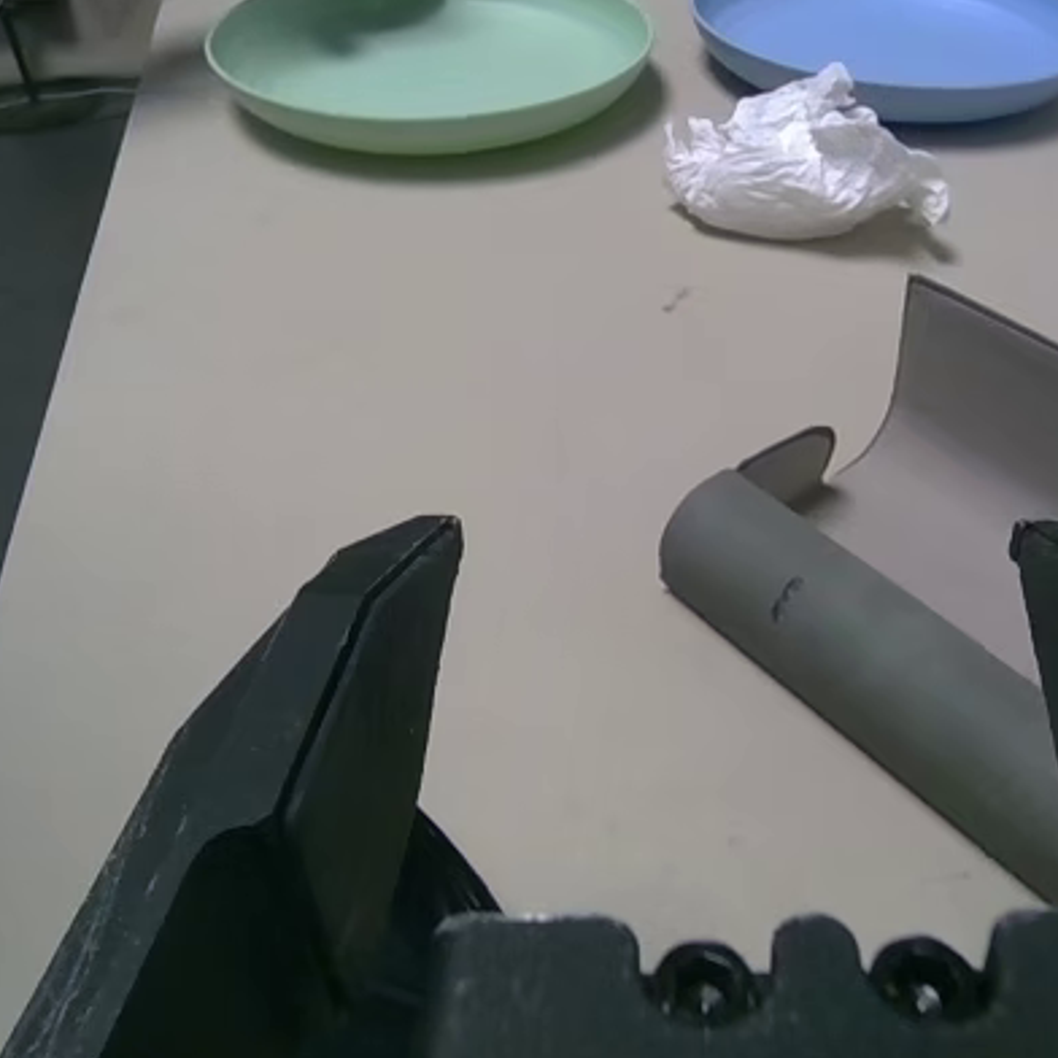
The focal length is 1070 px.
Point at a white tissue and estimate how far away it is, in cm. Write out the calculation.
Position in the image: (805, 165)
Endpoints: (668, 168), (896, 142)
Apparent size = √((896 - 668)² + (168 - 142)²) = 229 px
Real size ≈ 7.9 cm
Distance = focal length × real size / apparent size = 1070 × 7.9 / 229 = 36.9 cm
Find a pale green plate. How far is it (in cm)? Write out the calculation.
Position in the image: (516, 52)
Endpoints: (209, 58), (646, 58)
Apparent size = 646 - 209 = 437 px
Real size ≈ 18.8 cm
Distance = focal length × real size / apparent size = 1070 × 18.8 / 437 = 46.0 cm
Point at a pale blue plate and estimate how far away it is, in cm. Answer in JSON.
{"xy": [943, 39], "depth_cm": 52.3}
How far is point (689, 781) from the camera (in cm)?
20.8
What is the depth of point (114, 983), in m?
0.07
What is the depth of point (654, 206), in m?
0.39
